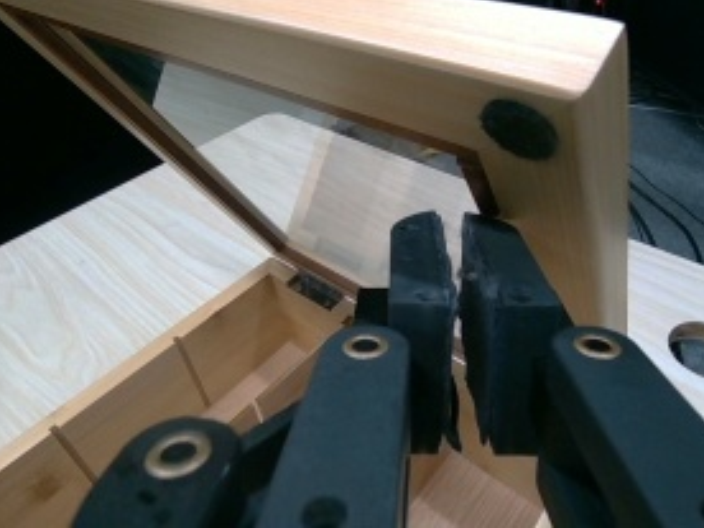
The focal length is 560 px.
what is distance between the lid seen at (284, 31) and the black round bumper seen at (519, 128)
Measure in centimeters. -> About 4.2 centimeters.
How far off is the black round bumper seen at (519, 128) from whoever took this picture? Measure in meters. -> About 0.078 meters.
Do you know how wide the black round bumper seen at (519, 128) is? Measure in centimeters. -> About 1.1 centimeters.
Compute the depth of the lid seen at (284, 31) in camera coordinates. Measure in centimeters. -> About 9.1 centimeters.
